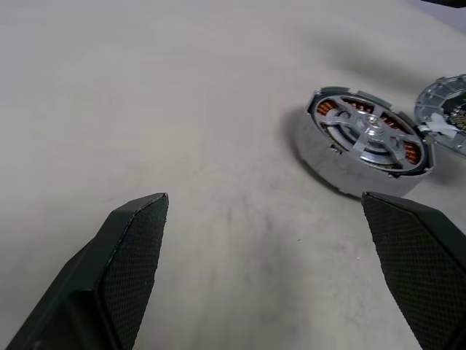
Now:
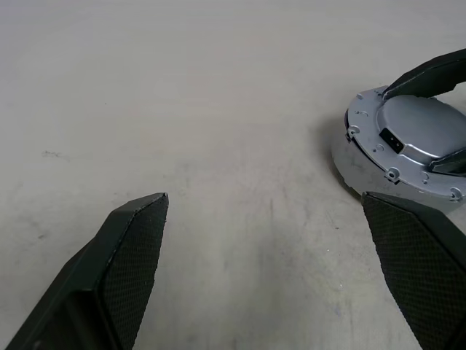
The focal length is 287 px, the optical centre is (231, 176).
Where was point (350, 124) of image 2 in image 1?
moved
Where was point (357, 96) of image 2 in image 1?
moved
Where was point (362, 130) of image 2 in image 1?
moved
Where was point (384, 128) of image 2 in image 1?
moved
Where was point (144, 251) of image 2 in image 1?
on the gripper
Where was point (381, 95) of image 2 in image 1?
moved
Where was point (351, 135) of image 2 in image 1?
moved
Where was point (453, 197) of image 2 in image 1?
hidden
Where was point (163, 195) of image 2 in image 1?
on the gripper
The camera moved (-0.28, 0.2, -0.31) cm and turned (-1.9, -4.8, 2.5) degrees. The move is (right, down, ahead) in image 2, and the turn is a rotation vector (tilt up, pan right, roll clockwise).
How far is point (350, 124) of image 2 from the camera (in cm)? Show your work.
In image 1: it moved, so can't triangulate
Estimated depth ≈ 16.6 cm
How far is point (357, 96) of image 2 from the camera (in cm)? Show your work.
In image 1: it moved, so can't triangulate
Estimated depth ≈ 18.5 cm
